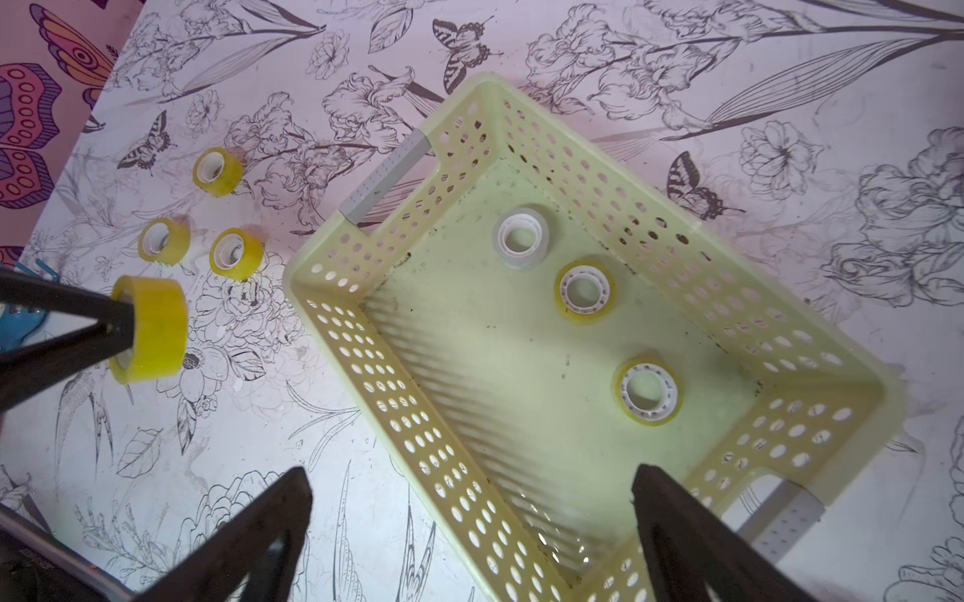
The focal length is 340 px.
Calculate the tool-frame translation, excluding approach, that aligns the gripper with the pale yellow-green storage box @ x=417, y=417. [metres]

0.042 metres to the left, 0.096 metres down

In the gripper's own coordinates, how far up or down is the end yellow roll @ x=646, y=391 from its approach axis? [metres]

0.081 metres down

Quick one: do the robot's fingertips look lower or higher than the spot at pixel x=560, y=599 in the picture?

higher

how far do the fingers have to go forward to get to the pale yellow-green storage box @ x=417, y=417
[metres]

around 0.121 metres

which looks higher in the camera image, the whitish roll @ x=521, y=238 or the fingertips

the whitish roll @ x=521, y=238

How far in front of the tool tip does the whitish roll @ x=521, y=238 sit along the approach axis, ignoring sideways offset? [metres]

around 0.218 metres

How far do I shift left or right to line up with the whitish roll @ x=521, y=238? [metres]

0.039 metres to the right

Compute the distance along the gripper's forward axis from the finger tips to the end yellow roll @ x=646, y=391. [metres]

around 0.132 metres

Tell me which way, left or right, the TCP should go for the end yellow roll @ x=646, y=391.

right

